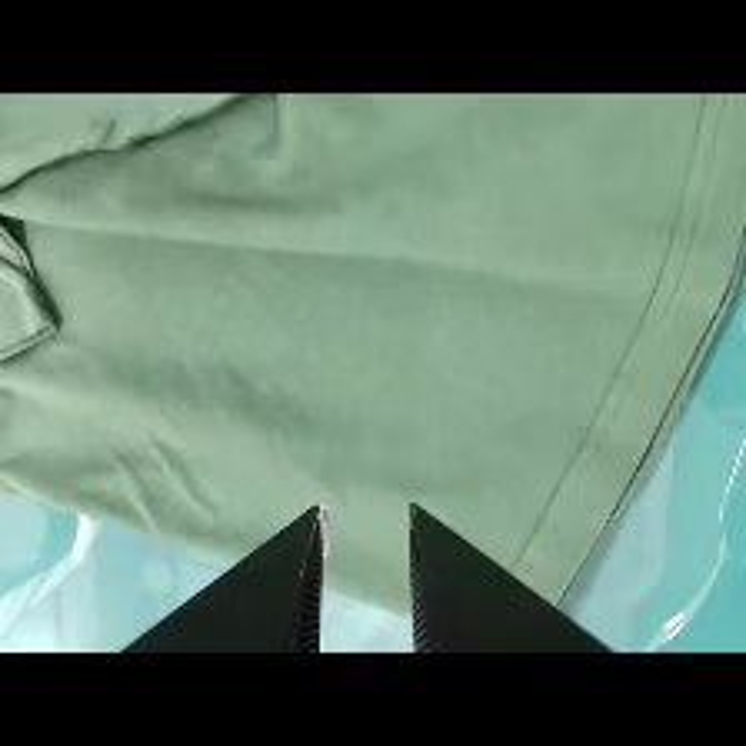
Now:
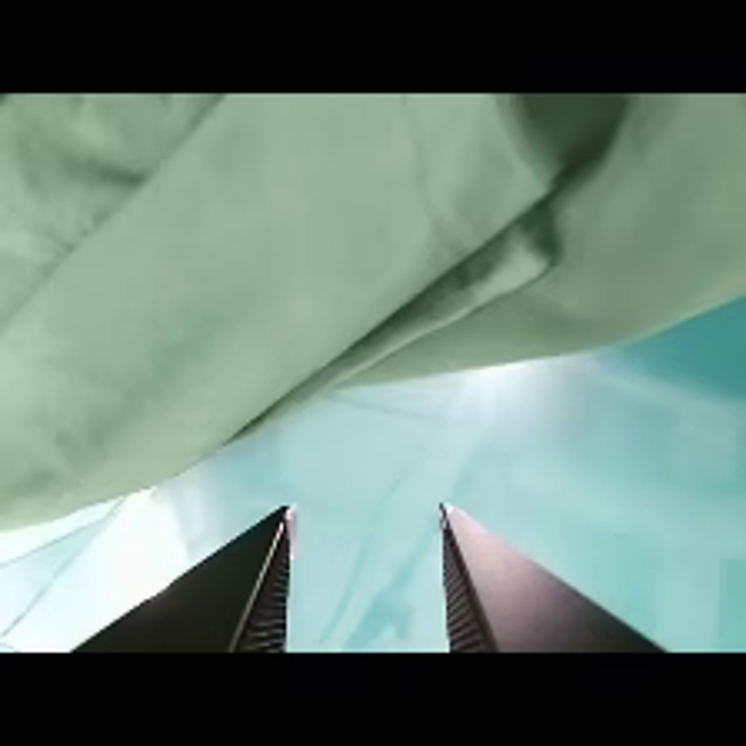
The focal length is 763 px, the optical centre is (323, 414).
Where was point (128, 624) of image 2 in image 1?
on the gripper
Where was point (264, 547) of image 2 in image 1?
on the gripper
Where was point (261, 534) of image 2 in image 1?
on the gripper
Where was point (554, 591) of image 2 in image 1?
on the gripper
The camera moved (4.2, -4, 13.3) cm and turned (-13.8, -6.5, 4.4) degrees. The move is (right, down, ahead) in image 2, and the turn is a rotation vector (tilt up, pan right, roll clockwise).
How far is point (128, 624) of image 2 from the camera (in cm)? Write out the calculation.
Match in image 1: it moves with the camera, so can't triangulate
Depth by eye ≈ 11.3 cm
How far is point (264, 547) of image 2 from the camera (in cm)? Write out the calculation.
Match in image 1: it moves with the camera, so can't triangulate
Depth by eye ≈ 14.2 cm
